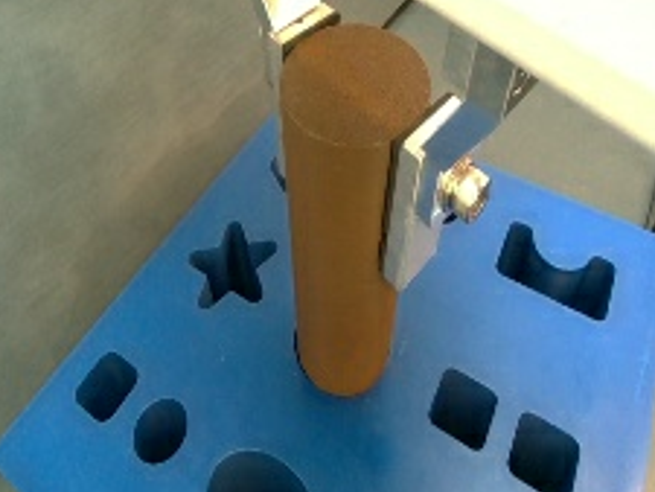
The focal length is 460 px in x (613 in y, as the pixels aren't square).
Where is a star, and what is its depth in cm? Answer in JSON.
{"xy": [228, 266], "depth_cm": 25.2}
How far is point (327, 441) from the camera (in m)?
0.183
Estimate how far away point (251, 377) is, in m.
0.199
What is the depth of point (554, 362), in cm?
19.4
